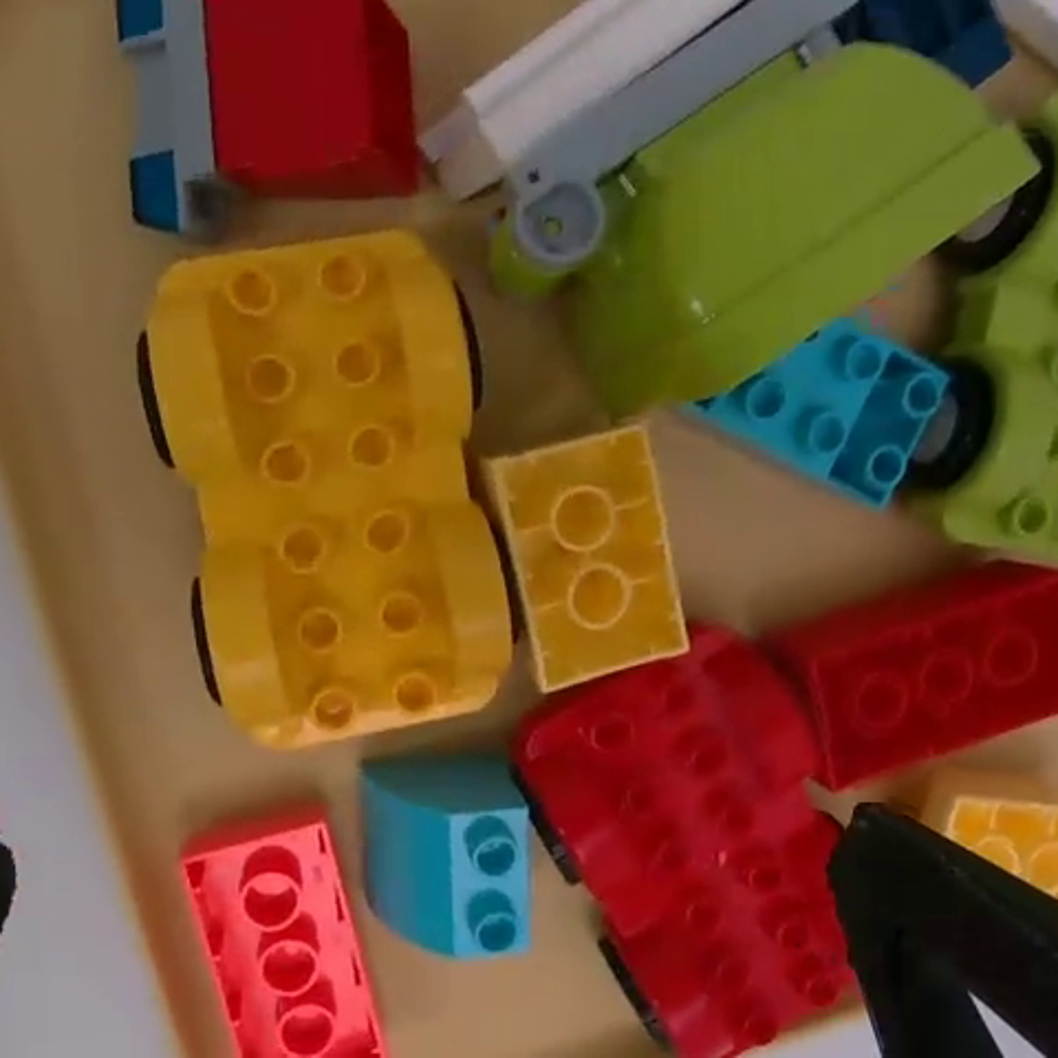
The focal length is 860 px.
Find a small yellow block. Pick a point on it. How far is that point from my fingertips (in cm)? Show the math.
Where the fingertips would meet: pixel (417, 849), depth ≈ 9.5 cm
Small yellow block: pixel (587, 563), depth ≈ 17.0 cm
Forward = object depth - fingertip depth = 17.0 - 9.5 = 7.5 cm
Right of the fingertips ≈ 3.4 cm
Down from the fingertips ≈ -2.9 cm
Straight-line distance = √(forward² + right² + down²) = √(7.5² + 3.4² + (-2.9)²) = 8.7 cm
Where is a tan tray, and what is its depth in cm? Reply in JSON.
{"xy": [142, 730], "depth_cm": 18.6}
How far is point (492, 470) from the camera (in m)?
0.164
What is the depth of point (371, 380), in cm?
15.2
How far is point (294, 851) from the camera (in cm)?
18.3
